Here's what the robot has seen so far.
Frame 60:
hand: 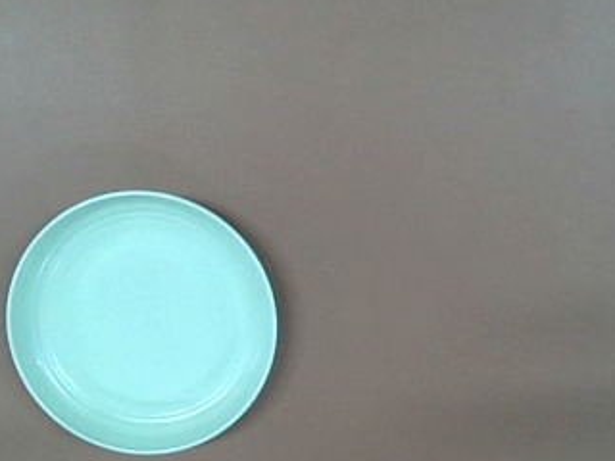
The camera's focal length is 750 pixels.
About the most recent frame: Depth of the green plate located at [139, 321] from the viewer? 55.8 centimetres
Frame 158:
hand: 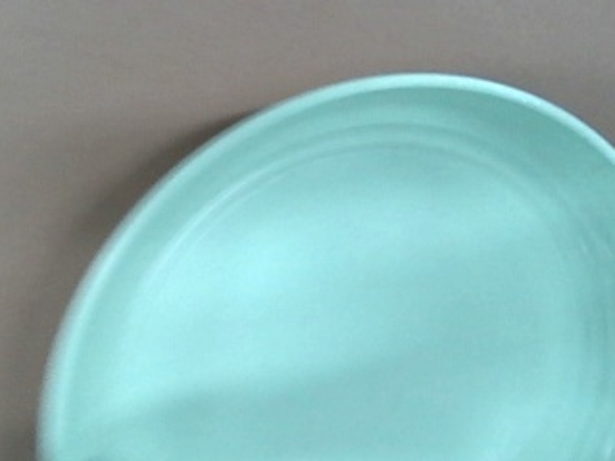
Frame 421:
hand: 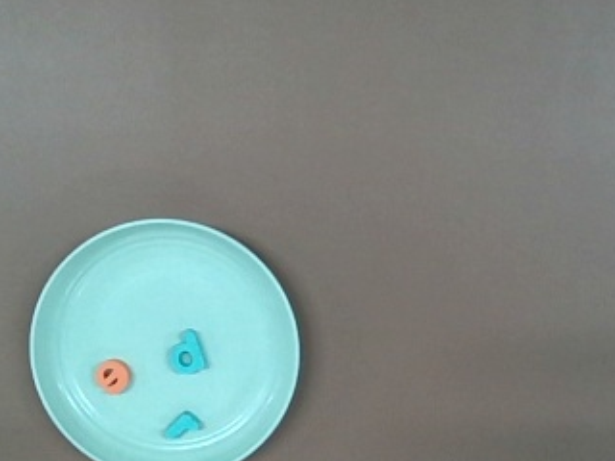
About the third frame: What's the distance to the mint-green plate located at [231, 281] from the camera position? 55.3 centimetres
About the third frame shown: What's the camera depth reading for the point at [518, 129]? 55.0 centimetres
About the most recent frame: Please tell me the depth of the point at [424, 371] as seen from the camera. 56.4 centimetres
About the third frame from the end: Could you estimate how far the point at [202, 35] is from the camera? 54.0 centimetres
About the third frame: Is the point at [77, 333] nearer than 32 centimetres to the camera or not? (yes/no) no
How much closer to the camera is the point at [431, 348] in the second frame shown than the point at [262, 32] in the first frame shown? 30.4 centimetres
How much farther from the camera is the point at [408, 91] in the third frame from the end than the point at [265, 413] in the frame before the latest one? 31.9 centimetres
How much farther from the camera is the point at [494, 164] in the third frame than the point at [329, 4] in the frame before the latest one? 34.2 centimetres
